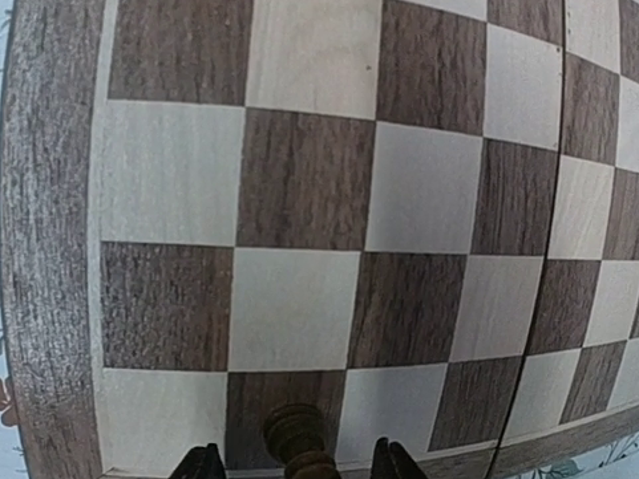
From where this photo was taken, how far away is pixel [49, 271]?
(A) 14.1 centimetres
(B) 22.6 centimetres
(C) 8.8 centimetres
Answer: C
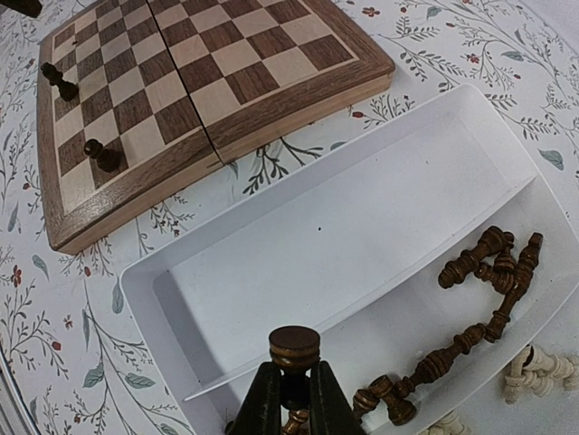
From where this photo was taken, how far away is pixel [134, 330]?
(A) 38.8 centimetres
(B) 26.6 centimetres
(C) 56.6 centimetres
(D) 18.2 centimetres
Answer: D
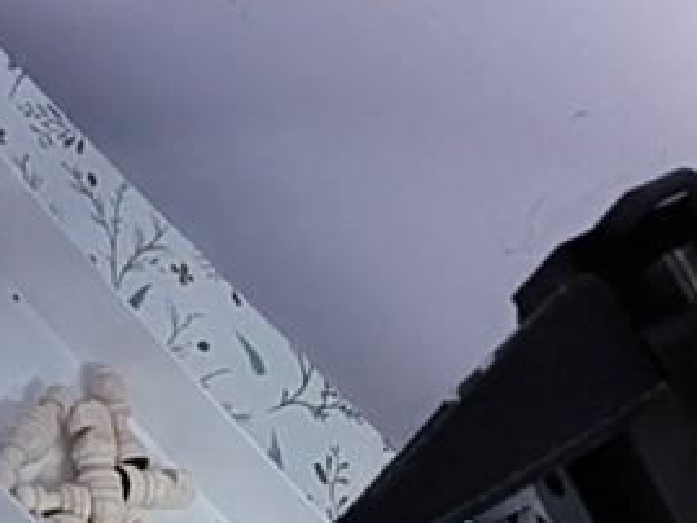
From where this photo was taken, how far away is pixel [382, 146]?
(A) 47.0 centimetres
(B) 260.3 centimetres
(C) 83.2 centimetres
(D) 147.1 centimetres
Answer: A
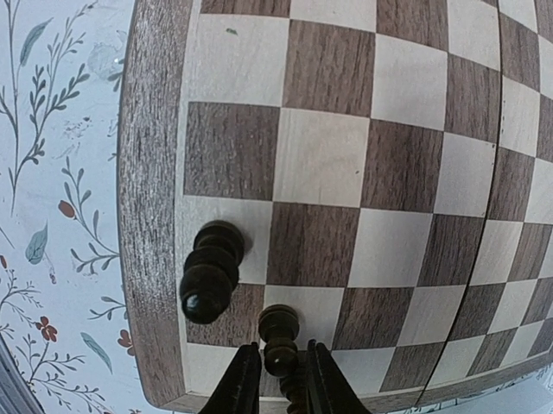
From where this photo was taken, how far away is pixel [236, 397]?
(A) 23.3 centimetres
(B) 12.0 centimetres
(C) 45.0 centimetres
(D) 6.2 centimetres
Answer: D
